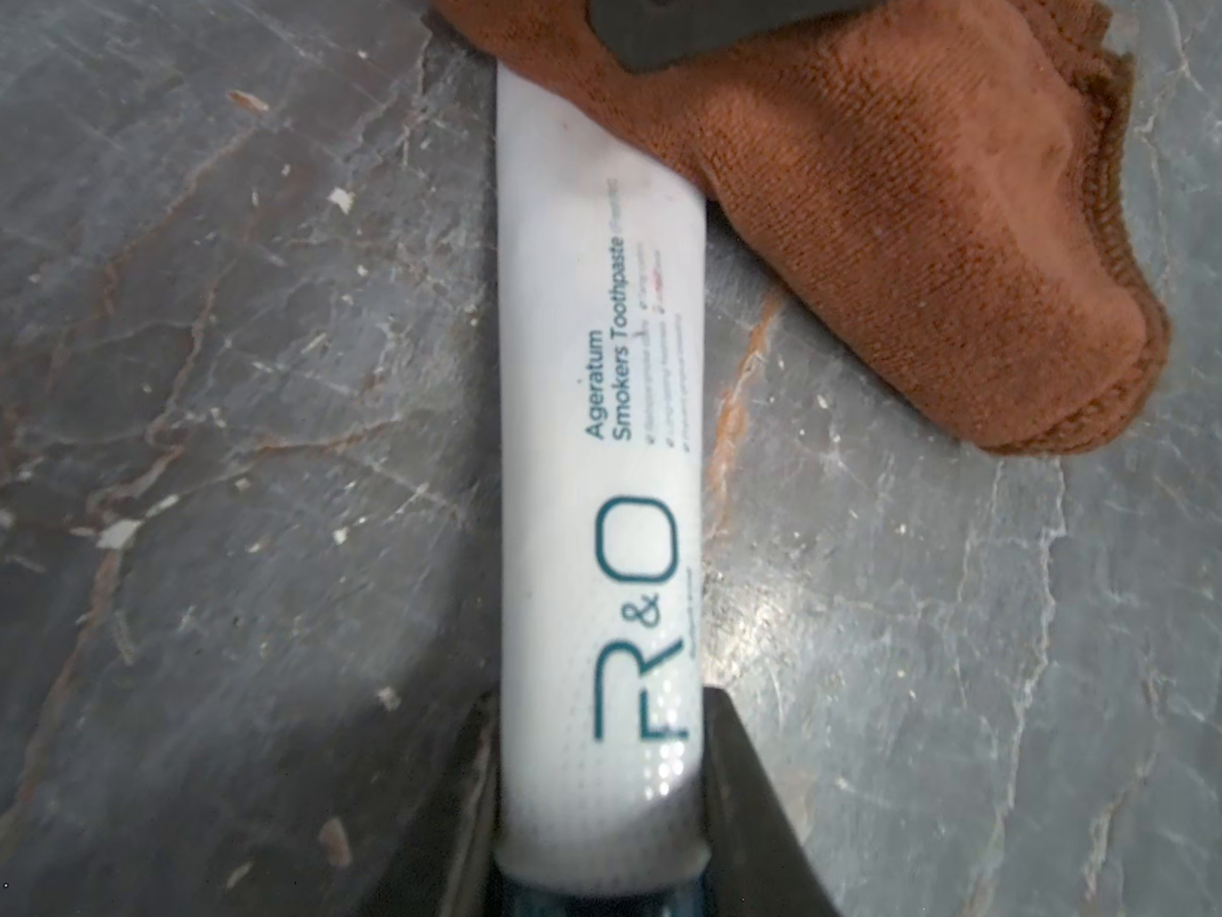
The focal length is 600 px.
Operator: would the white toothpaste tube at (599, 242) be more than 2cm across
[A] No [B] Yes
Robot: [B]
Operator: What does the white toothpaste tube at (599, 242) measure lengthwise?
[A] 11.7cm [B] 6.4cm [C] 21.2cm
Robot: [A]
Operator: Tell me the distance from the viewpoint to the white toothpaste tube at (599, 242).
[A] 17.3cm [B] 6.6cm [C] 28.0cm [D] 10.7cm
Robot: [D]
